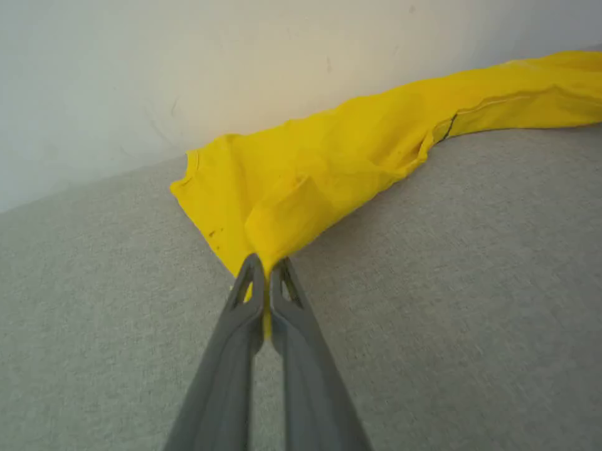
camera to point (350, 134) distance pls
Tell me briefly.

Somewhere near 267 mm.

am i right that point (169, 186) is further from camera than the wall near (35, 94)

No.

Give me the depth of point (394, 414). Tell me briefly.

About 140 mm.

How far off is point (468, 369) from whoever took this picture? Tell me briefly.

Approximately 149 mm.

